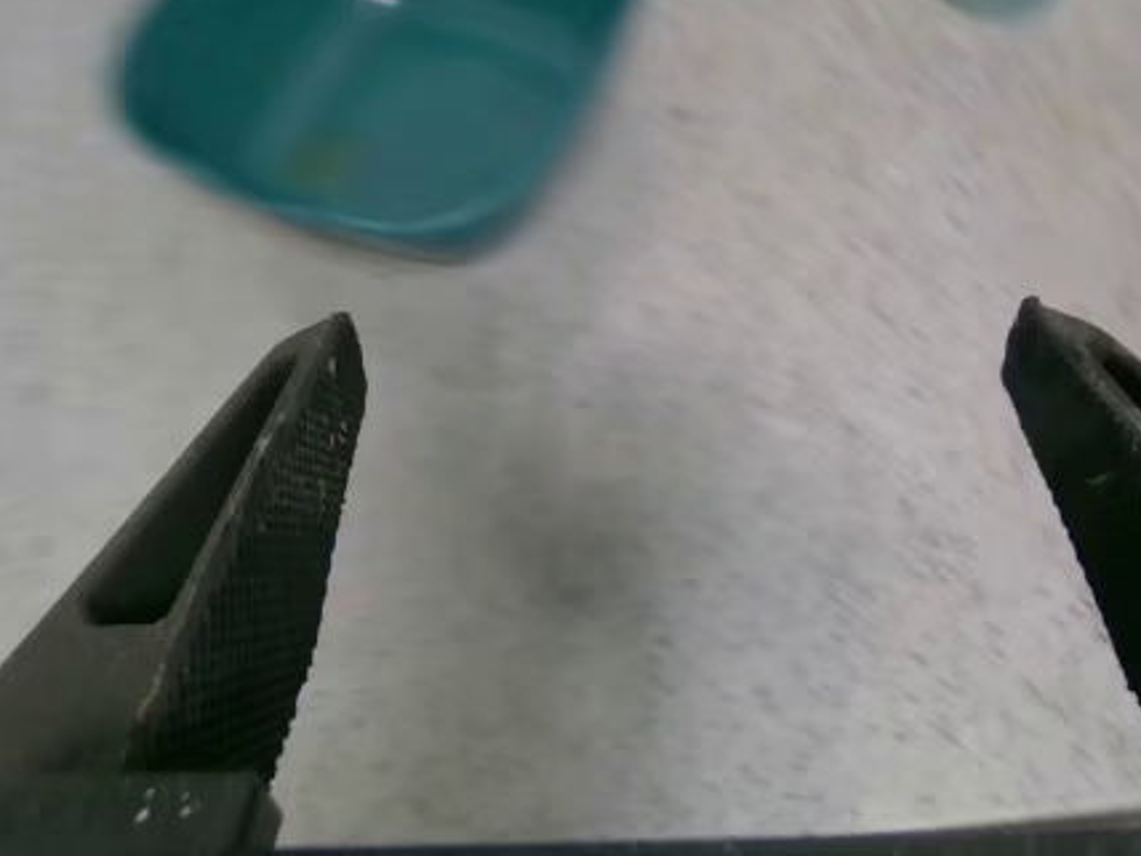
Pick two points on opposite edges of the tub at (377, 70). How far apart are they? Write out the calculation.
True span ≈ 22.2 cm
Edges: (121, 76), (598, 76)
Apparent span = 598 - 121 = 477 px
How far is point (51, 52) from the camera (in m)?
0.491
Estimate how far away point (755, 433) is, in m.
0.373
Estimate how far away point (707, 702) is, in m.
0.332
